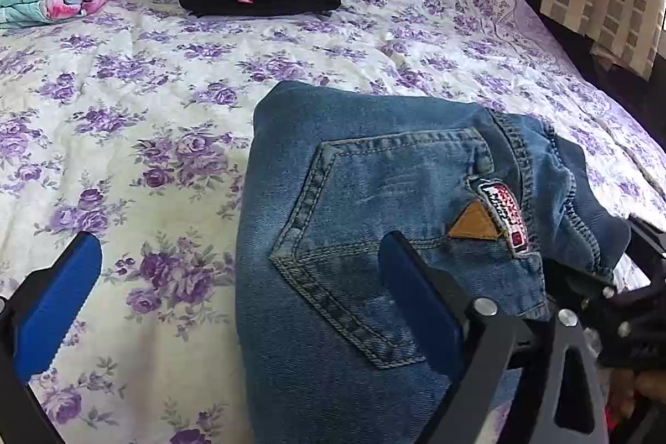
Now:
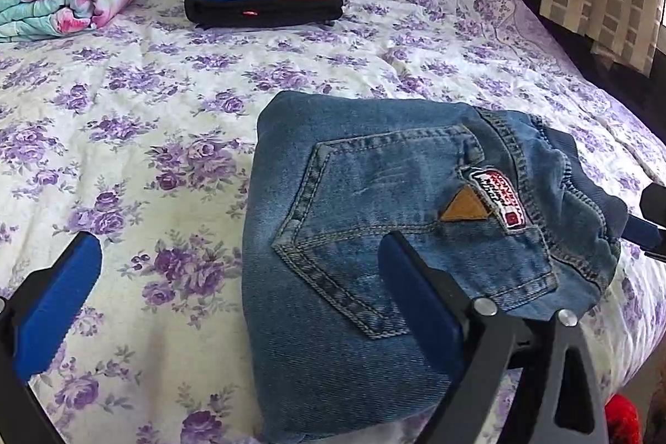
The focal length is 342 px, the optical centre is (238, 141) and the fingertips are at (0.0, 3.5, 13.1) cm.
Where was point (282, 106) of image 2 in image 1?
[283, 99]
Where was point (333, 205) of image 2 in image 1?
[337, 213]
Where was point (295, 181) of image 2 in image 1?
[296, 184]
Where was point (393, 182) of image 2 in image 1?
[401, 191]
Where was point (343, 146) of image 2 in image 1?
[350, 148]
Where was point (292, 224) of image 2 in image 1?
[292, 234]
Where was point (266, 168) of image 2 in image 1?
[264, 168]
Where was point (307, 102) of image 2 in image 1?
[311, 96]
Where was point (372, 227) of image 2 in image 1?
[380, 240]
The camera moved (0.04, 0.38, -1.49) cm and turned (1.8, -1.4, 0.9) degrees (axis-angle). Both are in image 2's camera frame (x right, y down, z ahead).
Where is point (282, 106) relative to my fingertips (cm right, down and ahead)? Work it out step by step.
In image 1: (283, 99)
Lens distortion: small
Without the rotation = (283, 99) rotated by (-1.8, 1.4, -0.9) degrees = (291, 109)
Shift in x = 291 - 282 = 9 px, too small to triangulate
Depth by eye ≈ 19.1 cm
Right of the camera = (x - centre x) × depth / focal length = (282 - 238) × 19.1 / 342 = 2.5 cm
Down from the camera = (y - centre y) × depth / focal length = (106 - 141) × 19.1 / 342 = -2.0 cm
From the fingertips = (right, down, depth) - fingertips = (2.5, -2.0, 19.1) - (0.0, 3.5, 13.1) = (2.5, -5.5, 6.0) cm
Would the fingertips close on that exact spot? no
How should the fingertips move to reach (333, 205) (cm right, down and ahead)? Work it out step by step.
In image 1: (337, 213)
Lens distortion: small
Without the rotation = (337, 213) rotated by (-1.8, 1.4, -0.9) degrees = (348, 223)
Shift in y = 223 - 205 = 18 px
Pixels from centre = 223 - 141 = 82 px
Depth = (focal length × move down - pixels from centre × move ahead) / shift = (342 × 0.38 - 82 × (-1.49)) / 18 = (129.96 - (-122.18)) / 18 = 252.14 / 18 = 14.0 cm
Right of the camera ≈ 4.1 cm
Down from the camera ≈ 2.7 cm
From the fingertips = (right, down, depth) - fingertips = (4.1, 2.7, 14.0) - (0.0, 3.5, 13.1) = (4.1, -0.8, 0.9) cm
Would the fingertips close on that exact spot? maybe
